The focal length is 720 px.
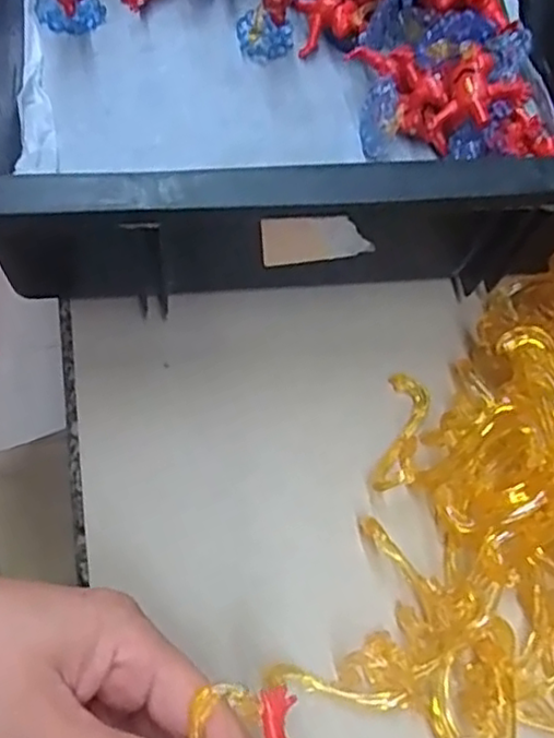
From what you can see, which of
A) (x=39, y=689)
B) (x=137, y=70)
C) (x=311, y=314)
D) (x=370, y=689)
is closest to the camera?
(x=39, y=689)

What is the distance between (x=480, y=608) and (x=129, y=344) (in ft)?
0.590

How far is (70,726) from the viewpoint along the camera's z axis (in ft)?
0.641

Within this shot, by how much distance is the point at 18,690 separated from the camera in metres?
0.195

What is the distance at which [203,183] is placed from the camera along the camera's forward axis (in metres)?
0.245

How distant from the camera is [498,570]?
10.83 inches

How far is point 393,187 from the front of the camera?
0.254 meters

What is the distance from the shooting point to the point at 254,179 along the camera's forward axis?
24.6 cm

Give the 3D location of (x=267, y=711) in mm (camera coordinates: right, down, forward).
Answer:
(-3, 102, 213)

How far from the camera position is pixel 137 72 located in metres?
0.373

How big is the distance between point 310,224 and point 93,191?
0.093 metres

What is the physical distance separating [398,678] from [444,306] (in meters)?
0.168

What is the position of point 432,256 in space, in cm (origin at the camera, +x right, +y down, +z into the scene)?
(6.8, -5.1, 32.6)

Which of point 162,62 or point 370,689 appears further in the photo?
point 162,62

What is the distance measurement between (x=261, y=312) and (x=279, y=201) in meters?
0.091

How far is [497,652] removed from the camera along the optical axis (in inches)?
10.41

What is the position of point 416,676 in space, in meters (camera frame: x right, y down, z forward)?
(0.050, 0.112, 0.266)

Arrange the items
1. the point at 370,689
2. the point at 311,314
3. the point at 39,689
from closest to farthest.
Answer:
the point at 39,689, the point at 370,689, the point at 311,314

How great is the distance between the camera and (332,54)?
0.398 m

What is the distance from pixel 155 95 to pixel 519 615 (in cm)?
29.6

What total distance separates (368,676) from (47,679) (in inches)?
4.86

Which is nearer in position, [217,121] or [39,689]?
[39,689]

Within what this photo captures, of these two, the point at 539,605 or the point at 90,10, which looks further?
the point at 90,10
